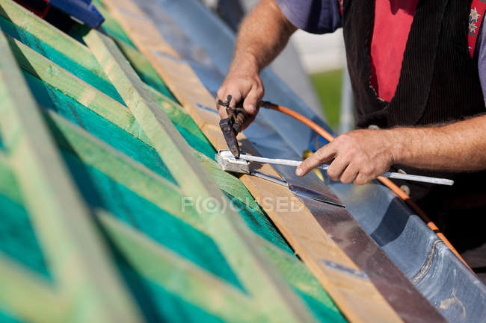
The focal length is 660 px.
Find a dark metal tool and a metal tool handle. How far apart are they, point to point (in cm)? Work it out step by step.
Dark metal tool: at (232, 124), depth ≈ 122.8 cm
Metal tool handle: at (326, 166), depth ≈ 121.4 cm
Gap in the image plane ≈ 18.9 cm
Depth gap = 122.8 - 121.4 = 1.4 cm
Straight-line distance = sqrt(gap in the image plane^2 + depth gap^2) = sqrt(18.9^2 + 1.4^2) = 19.0 cm
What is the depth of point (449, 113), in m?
1.298
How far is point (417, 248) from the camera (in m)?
1.289
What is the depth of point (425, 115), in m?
1.316
